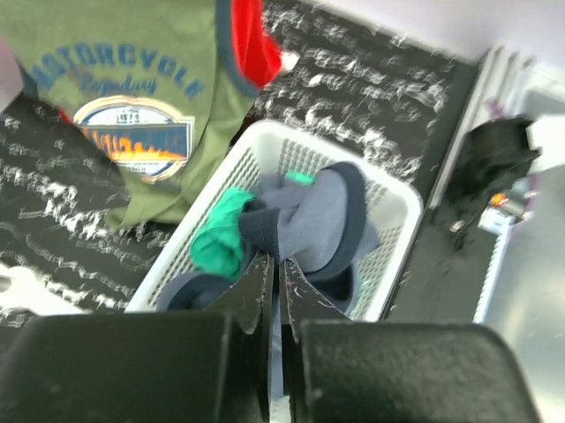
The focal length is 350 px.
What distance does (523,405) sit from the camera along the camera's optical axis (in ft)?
0.095

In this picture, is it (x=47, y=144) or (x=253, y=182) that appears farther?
(x=47, y=144)

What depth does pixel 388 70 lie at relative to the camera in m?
0.656

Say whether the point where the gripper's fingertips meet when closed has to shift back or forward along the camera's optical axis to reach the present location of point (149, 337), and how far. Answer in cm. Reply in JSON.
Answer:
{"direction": "back", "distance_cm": 11.4}

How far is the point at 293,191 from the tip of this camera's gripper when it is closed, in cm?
30.7

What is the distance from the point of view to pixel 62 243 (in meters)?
0.536

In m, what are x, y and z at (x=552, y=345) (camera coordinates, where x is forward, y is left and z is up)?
(0.032, -0.026, -0.012)

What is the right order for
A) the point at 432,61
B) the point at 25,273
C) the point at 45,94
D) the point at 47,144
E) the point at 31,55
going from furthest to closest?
the point at 432,61 → the point at 47,144 → the point at 25,273 → the point at 45,94 → the point at 31,55

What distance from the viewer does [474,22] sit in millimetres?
646

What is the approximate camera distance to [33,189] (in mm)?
563

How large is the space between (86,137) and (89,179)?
3.20 inches

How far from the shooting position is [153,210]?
51.2 centimetres

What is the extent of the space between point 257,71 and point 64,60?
24.6cm

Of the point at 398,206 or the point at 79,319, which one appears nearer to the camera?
the point at 79,319

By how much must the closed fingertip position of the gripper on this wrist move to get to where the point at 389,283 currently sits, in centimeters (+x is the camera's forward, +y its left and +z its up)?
(27.0, -13.1, -6.4)

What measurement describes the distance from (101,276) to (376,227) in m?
0.424

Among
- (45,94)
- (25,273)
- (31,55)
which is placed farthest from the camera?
(25,273)

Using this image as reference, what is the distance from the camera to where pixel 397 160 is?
1.955ft

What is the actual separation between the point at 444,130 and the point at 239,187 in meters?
0.389

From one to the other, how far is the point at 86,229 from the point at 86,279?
0.081 m

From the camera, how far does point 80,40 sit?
396 mm

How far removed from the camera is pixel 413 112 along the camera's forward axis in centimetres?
62.8

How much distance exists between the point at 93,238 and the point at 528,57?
0.865 metres

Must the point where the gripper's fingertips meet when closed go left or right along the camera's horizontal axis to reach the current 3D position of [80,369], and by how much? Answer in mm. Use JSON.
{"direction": "left", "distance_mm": 16}

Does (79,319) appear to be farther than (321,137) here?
No

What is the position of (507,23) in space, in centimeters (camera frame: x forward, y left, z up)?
(63.0, -41.3, 35.5)

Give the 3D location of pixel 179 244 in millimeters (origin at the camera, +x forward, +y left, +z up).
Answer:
(437, 132, -38)
